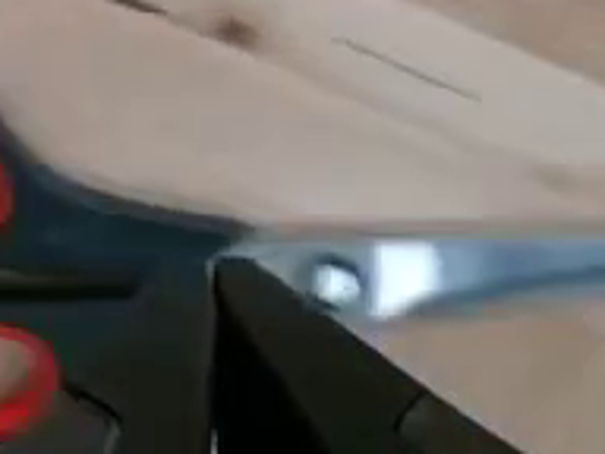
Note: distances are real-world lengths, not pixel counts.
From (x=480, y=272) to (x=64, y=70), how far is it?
8.8cm

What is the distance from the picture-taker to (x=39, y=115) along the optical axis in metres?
0.176

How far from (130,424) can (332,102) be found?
126 mm

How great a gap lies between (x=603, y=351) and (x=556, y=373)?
10 millimetres

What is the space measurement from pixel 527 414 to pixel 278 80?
85 mm

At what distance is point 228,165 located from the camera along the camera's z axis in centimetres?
18.7

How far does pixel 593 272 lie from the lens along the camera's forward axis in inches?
8.26

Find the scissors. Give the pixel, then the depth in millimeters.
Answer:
[36, 282], 179 millimeters

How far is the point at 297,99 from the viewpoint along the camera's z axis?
18.6 centimetres

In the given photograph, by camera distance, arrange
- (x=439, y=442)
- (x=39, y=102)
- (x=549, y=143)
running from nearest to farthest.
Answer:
(x=439, y=442), (x=39, y=102), (x=549, y=143)

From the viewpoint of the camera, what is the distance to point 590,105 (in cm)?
20.0

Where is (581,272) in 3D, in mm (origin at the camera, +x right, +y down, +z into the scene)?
(52, 8, 209)

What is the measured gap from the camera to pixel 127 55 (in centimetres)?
17.7

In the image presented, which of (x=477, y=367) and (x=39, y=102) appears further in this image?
(x=477, y=367)

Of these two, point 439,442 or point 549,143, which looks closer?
point 439,442

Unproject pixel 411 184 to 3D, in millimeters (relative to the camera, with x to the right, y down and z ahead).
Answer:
(19, -8, 196)

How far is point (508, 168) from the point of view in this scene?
0.656 feet

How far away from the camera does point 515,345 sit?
211mm
